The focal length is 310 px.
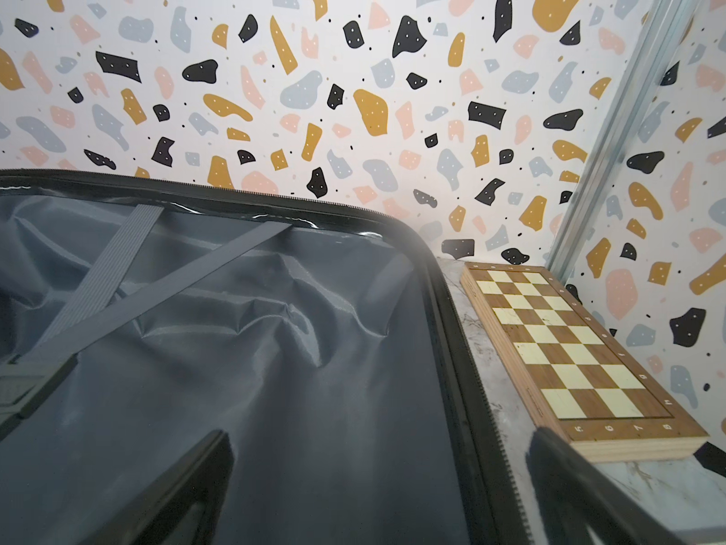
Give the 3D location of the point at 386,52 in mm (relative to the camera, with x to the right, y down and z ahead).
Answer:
(32, -266, 393)

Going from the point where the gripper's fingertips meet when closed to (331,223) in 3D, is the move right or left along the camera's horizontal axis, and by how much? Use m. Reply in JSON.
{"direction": "left", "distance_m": 0.036}

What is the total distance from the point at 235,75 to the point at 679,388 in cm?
63.1

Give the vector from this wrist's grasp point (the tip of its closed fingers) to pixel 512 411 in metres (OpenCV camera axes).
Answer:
(0.126, 0.064, 0.166)

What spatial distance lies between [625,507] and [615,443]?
8.46 inches

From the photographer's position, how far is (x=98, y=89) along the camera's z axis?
43.9 cm

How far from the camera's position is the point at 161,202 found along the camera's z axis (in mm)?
286

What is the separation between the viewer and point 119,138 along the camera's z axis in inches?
18.46

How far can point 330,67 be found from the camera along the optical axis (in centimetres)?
40.6

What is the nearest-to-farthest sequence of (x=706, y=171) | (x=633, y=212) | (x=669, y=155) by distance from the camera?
(x=706, y=171)
(x=669, y=155)
(x=633, y=212)

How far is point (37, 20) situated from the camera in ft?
1.327

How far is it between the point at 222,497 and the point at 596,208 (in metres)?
0.541

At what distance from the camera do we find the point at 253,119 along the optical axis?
1.453 ft

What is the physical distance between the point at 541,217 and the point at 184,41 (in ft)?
1.822

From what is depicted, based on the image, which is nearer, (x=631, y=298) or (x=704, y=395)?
(x=704, y=395)

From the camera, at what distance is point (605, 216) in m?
0.422

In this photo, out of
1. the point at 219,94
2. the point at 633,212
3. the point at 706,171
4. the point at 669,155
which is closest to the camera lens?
the point at 706,171

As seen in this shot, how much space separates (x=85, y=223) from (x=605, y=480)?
37.6 centimetres

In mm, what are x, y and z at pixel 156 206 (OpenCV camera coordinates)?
(-183, -55, 284)

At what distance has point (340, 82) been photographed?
413 millimetres

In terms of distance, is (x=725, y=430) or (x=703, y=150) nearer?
(x=725, y=430)

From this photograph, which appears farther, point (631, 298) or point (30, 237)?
point (631, 298)

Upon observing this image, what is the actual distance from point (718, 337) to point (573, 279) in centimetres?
21.0

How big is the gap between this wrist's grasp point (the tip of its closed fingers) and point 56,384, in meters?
0.152

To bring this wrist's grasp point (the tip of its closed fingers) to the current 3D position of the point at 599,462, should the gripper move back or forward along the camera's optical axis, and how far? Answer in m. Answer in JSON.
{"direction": "forward", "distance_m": 0.131}

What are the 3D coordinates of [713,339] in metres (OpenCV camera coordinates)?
(0.342, 0.061, 0.276)

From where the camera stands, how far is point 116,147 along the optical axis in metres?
0.476
